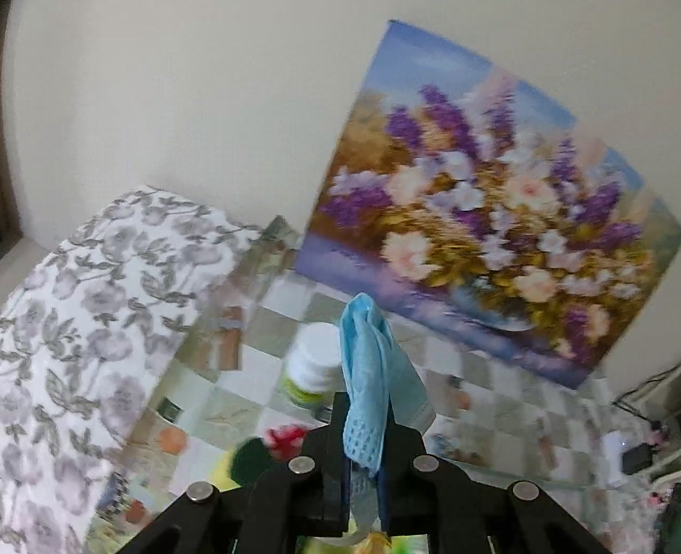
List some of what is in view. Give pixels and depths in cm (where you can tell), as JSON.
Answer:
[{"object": "floral cloth", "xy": [67, 352]}, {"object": "light blue face mask", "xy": [372, 378], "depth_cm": 9.1}]

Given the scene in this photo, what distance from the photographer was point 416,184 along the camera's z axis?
0.406 metres

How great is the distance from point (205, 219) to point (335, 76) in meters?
0.313

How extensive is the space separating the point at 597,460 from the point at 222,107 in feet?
2.909

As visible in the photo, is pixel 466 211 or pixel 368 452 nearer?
pixel 368 452

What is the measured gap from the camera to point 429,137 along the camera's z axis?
0.376m

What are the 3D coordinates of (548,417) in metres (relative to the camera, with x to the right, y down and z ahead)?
(0.345, 0.223, 0.421)

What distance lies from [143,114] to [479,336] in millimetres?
724

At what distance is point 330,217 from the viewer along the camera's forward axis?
447mm

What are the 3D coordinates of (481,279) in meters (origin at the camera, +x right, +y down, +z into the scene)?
(0.205, 0.000, 0.444)

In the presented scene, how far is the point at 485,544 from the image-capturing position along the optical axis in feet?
0.135

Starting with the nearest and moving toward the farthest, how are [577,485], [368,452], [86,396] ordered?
[368,452]
[86,396]
[577,485]

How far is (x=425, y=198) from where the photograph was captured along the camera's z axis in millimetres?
412

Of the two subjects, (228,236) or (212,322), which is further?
(228,236)

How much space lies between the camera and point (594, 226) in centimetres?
37.1

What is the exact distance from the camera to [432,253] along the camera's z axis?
0.443m

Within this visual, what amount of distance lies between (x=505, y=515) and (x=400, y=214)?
15.78 inches

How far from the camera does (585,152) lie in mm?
332
